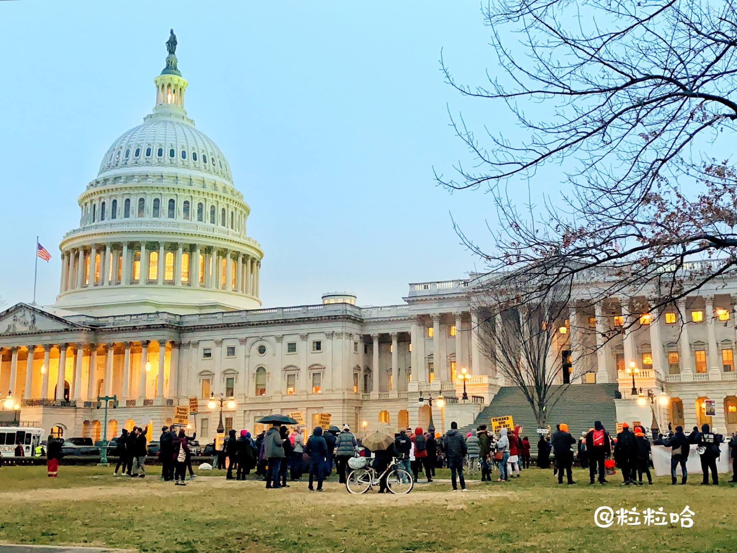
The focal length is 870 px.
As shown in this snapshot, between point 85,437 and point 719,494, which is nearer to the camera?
point 719,494

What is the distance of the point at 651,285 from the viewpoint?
62.1 metres

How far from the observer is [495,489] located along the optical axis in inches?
992

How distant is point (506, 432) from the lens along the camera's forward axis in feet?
99.4

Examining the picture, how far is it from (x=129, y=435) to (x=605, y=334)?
1011 inches

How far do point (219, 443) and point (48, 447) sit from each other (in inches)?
442

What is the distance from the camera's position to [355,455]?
29.7 meters

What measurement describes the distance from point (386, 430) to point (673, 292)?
12116 millimetres

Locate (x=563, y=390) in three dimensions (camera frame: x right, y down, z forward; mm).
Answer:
(14892, 8762, 66375)

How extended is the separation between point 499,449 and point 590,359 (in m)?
48.7

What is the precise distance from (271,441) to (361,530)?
10.8 meters

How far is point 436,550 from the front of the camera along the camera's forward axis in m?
13.2

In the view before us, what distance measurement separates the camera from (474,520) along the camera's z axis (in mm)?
16672

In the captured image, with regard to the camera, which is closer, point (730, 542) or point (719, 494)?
point (730, 542)

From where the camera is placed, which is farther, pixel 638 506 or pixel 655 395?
pixel 655 395

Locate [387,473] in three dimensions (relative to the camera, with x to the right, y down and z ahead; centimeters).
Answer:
(54, 550, 2420)

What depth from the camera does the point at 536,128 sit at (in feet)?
39.8

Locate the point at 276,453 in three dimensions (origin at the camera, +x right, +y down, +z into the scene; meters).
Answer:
(-2.76, 5.33, 26.11)

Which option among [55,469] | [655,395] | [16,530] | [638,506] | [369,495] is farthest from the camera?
[655,395]

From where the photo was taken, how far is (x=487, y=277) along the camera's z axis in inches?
2689

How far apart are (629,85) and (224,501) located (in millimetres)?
14554

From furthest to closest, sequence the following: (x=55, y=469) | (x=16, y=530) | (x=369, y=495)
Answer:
(x=55, y=469) > (x=369, y=495) > (x=16, y=530)

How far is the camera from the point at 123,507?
20.0 metres
